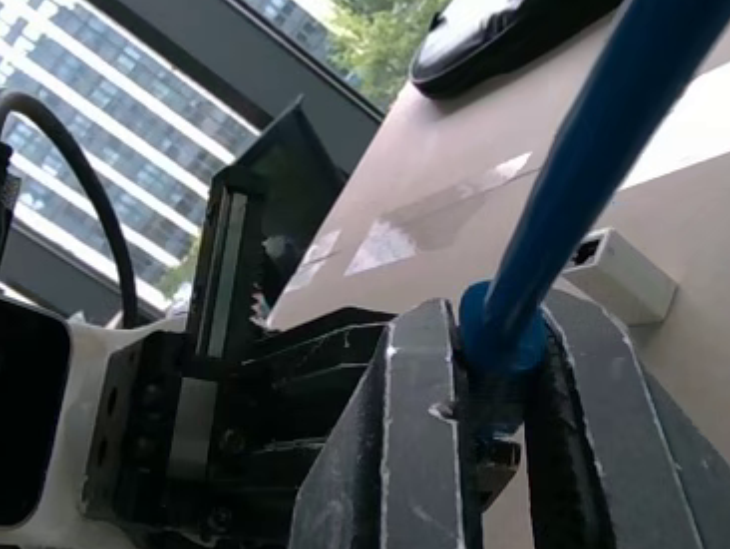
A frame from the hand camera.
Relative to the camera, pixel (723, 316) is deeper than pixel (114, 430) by 78 mm.
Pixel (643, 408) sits 71 mm from the camera.
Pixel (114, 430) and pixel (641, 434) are 129 mm apart.
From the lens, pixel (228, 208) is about 182 mm away.
